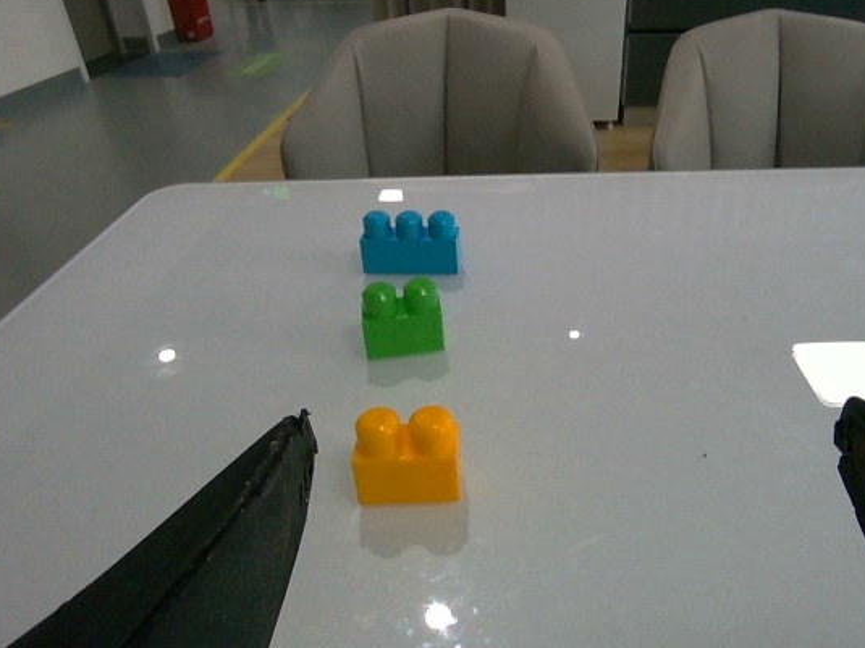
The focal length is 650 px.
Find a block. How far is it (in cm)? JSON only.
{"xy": [405, 462], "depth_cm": 37.9}
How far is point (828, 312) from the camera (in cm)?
57.3
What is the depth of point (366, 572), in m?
0.36
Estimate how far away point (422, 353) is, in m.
0.53
